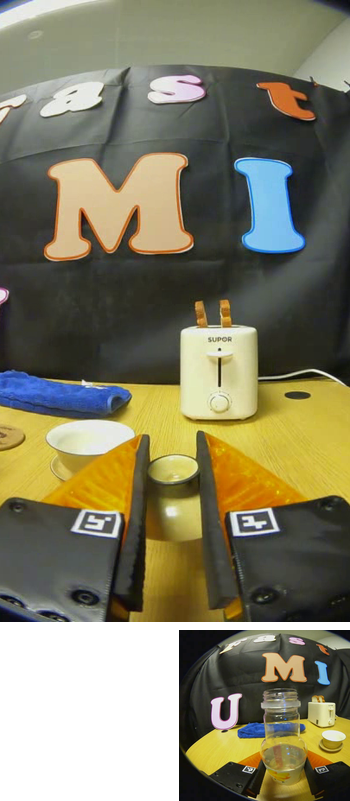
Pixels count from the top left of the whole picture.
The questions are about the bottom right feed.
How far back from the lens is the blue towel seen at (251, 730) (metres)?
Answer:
About 0.395 m.
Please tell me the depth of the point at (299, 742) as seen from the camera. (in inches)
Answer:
3.2 in from the camera.
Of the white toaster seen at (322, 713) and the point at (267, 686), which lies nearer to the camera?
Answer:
Closer: the white toaster seen at (322, 713)
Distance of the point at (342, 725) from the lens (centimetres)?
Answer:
Maybe 31.6 cm.
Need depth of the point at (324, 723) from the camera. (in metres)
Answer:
Approximately 0.361 m.
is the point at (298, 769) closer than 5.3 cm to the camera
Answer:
no
